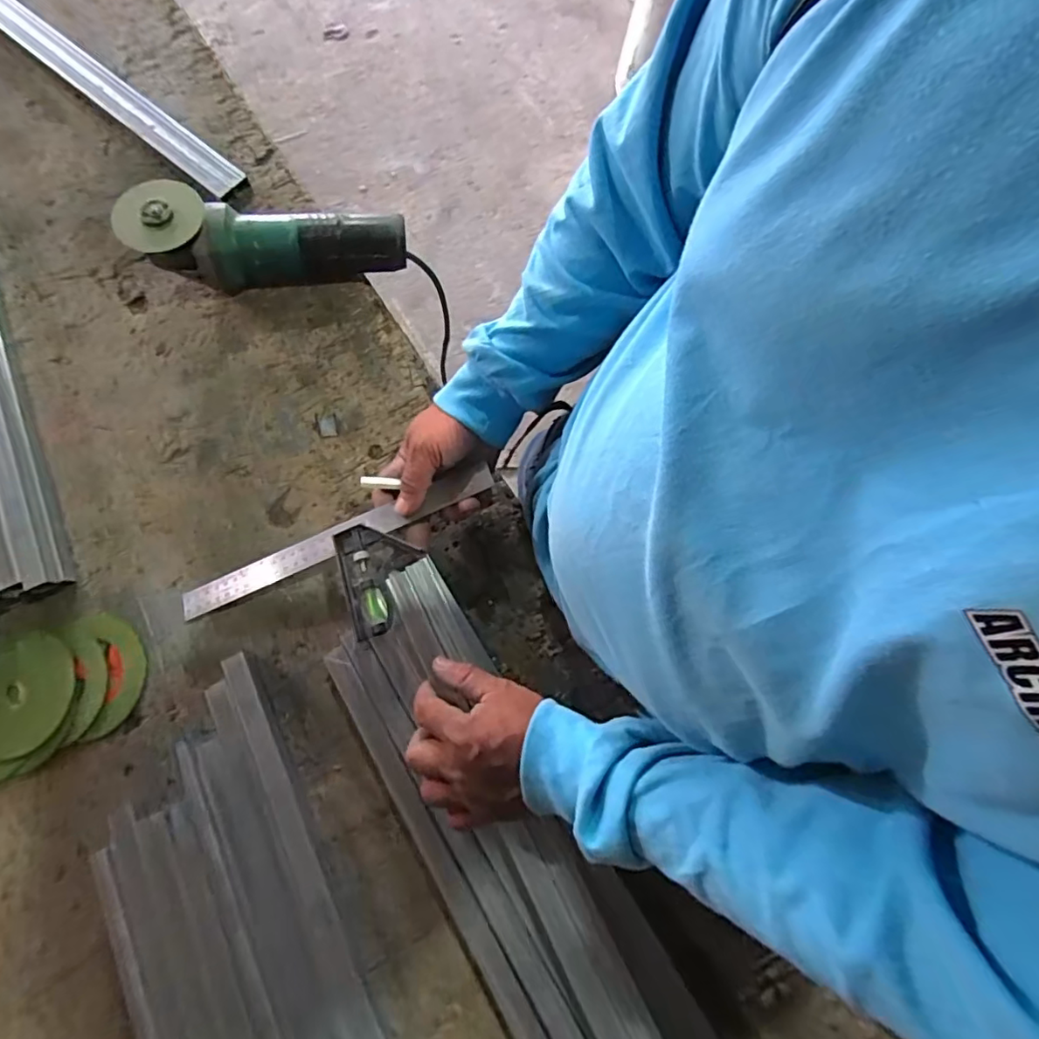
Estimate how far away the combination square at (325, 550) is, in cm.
48.4
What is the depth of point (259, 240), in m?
0.55
